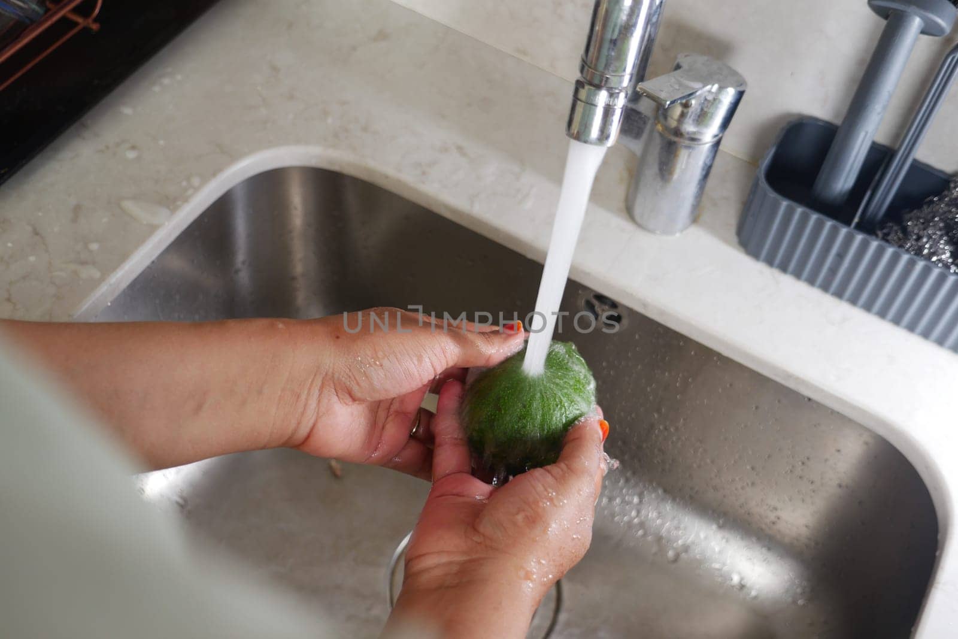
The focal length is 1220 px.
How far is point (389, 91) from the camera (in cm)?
83.3
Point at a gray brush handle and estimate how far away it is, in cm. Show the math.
Location: (866, 109)
Edge pixels: (824, 205), (910, 14)
Span in pixels = √((910 − 824)² + (205 − 14)²) = 209 px
Actual span ≈ 11.8 cm
Depth = focal length × actual span ÷ span in pixels = 1220 × 11.8 ÷ 209 = 68.9 cm
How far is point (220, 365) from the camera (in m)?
0.64
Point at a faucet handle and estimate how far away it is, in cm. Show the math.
Location: (696, 97)
Edge pixels: (640, 94), (746, 87)
Span in pixels = √((746 − 640)² + (94 − 87)²) = 106 px
Actual span ≈ 6.0 cm
Depth = focal length × actual span ÷ span in pixels = 1220 × 6.0 ÷ 106 = 69.1 cm
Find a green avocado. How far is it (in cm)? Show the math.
Location: (527, 409)
Edge pixels: (472, 451), (585, 364)
Span in pixels = √((585 − 472)² + (451 − 364)²) = 143 px
Actual span ≈ 7.9 cm
Depth = focal length × actual span ÷ span in pixels = 1220 × 7.9 ÷ 143 = 67.4 cm
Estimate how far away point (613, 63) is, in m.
0.58
